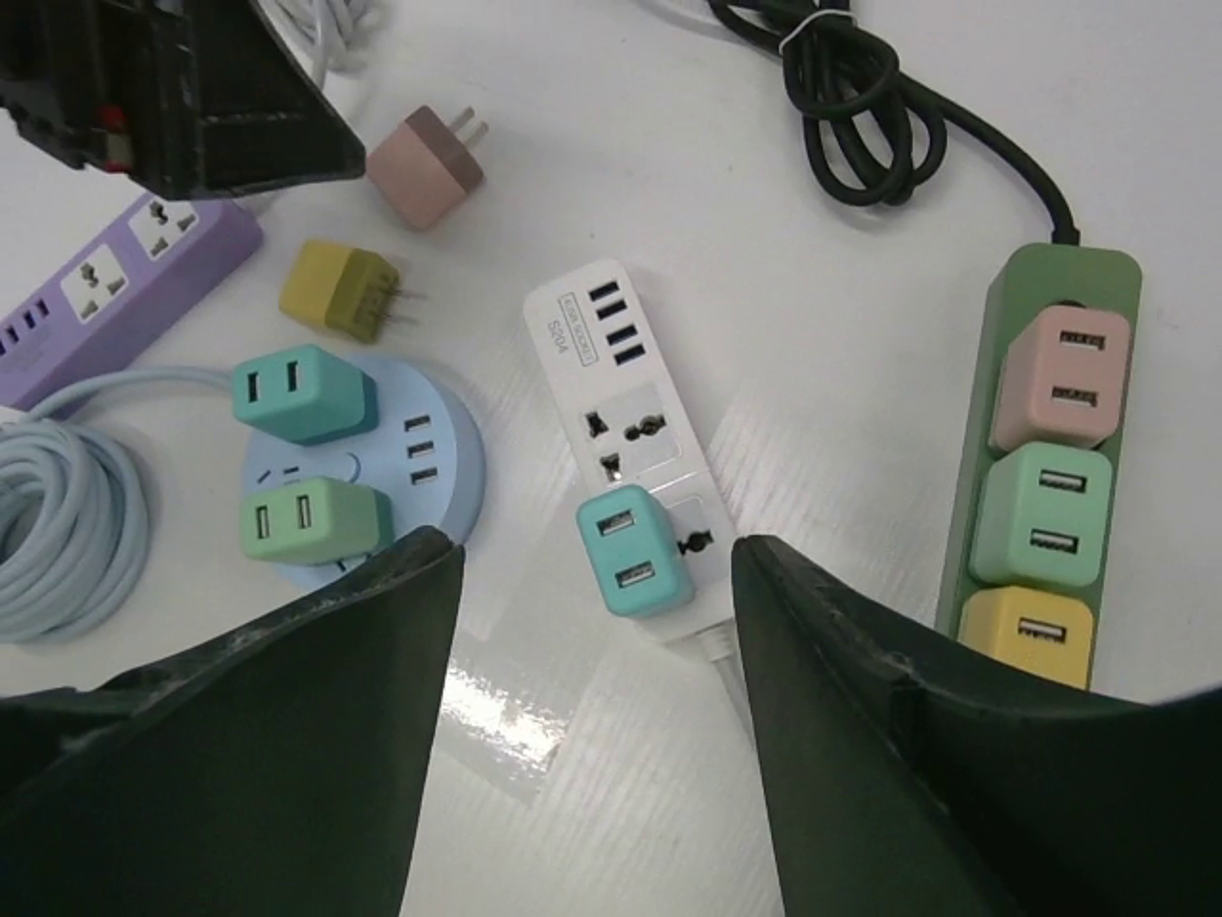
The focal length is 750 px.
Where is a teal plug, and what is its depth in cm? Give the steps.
Location: (642, 574)
Endpoints: (610, 491), (657, 614)
Apparent span = √((657 − 610)² + (614 − 491)²) = 132 px
Actual span ≈ 4.3 cm
Distance = focal length × actual span / apparent span = 750 × 4.3 / 132 = 24.4 cm
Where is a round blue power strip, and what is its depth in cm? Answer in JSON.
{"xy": [422, 457], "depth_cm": 31.9}
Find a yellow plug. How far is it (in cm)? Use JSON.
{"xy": [1037, 631], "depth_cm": 20.9}
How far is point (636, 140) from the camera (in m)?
0.36
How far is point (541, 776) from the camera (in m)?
0.31
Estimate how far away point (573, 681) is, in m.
0.31
